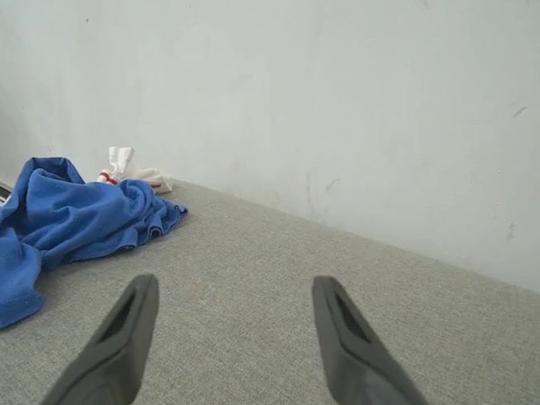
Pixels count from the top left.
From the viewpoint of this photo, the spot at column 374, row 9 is 19 in away.
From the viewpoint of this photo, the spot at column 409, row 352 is 10 in away.
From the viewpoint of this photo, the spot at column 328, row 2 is 20 in away.
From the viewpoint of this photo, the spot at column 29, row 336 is 10 in away.
